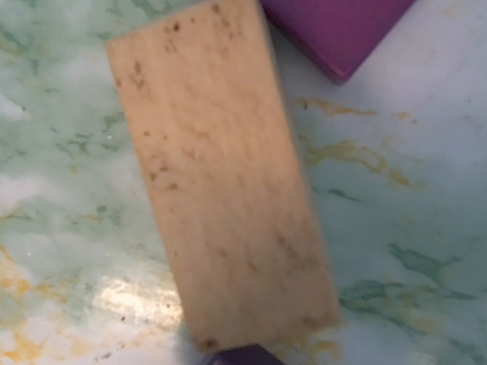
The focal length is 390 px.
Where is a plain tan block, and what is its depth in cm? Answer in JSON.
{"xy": [196, 64], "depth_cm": 8.6}
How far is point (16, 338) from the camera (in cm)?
12.9
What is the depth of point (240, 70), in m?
0.084
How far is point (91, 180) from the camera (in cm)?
11.9
